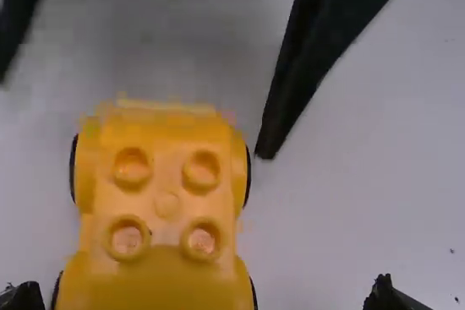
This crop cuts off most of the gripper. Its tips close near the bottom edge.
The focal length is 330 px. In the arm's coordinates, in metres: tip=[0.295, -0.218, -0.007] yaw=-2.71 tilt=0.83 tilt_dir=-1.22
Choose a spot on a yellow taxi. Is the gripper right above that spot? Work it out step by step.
Yellow taxi: at (164, 230)
Spot straight below the gripper: (203, 301)
Offset right in the image ≈ -0.011 m
Offset up in the image ≈ 0.016 m
Image right, in the arm's axes = (cos(yaw), sin(yaw)) = (cos(-2.71), sin(-2.71)) = (-0.908, -0.418)
Image up, in the arm's axes = (-sin(yaw), cos(yaw)) = (0.418, -0.908)
Move = offset right * image right + offset up * image up = -0.011 * (-0.908, -0.418) + 0.016 * (0.418, -0.908) = (0.017, -0.010) m
Target = tip + move = (0.295, -0.218) + (0.017, -0.010) = (0.312, -0.228) m
Length of the move = sqrt(0.017^2 + (-0.010)^2) = 0.01972 m
Lined up (within 0.02 m)? 0.01972 < 0.02, so yes
